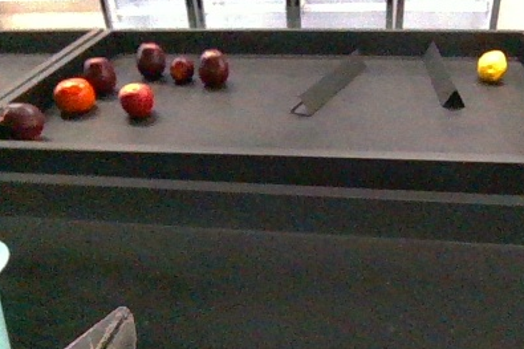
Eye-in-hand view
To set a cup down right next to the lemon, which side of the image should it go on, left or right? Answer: right
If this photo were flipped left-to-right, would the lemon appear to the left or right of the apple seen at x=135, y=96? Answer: left
